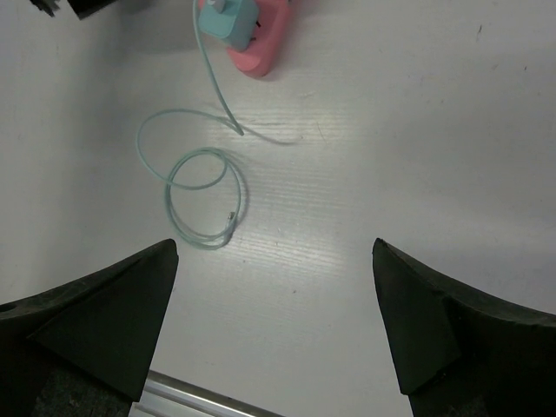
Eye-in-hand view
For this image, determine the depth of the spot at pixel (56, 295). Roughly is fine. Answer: 9 cm from the camera.
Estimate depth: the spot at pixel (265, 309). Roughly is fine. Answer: That's 35 cm.
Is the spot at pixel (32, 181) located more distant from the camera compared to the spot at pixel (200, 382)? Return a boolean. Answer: true
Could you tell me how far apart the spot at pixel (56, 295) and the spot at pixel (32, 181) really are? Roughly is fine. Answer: My estimate is 47 cm.
